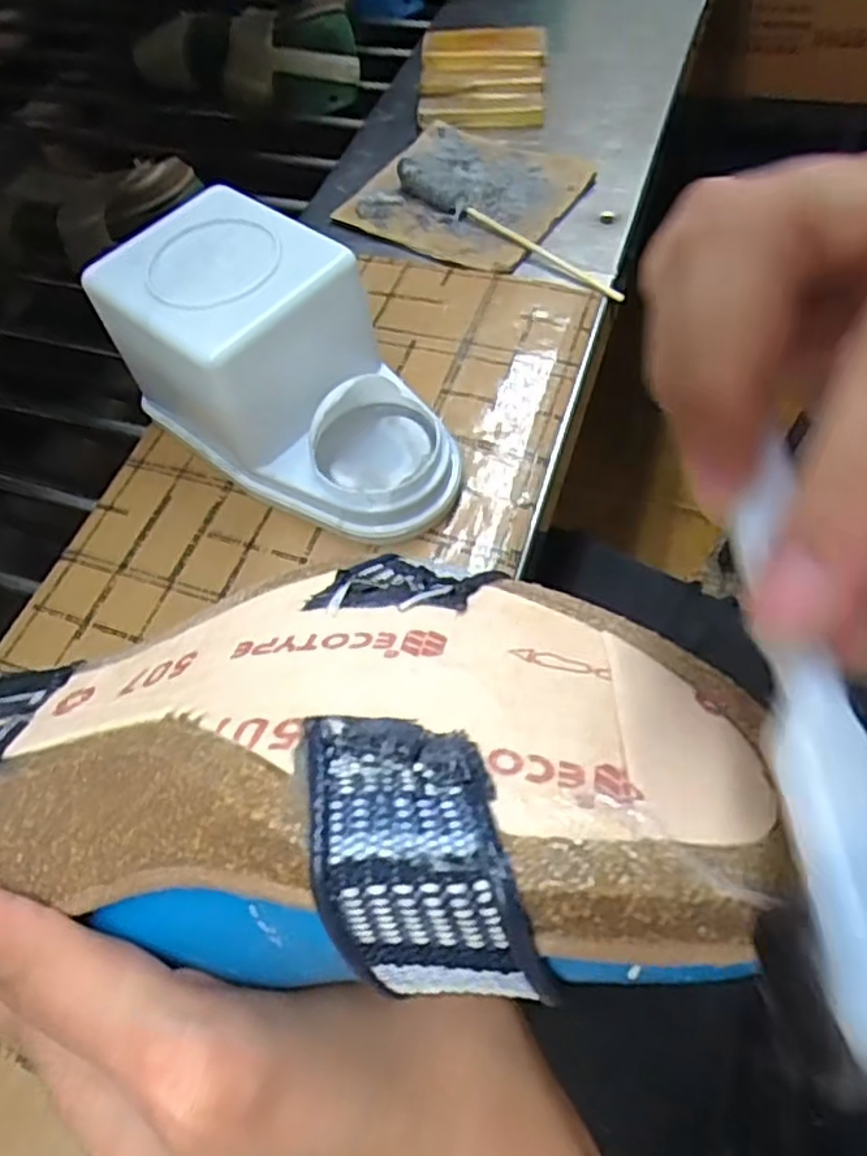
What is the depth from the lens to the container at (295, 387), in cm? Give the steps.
Edge pixels: (205, 189), (400, 542)
Physical size across the view ≈ 20.4 cm
Apparent size = √((400 - 205)² + (542 - 189)²) = 403 px
Focal length ≈ 770 px
Depth = focal length · physical size / apparent size = 770 · 20.4 / 403 = 39.0 cm
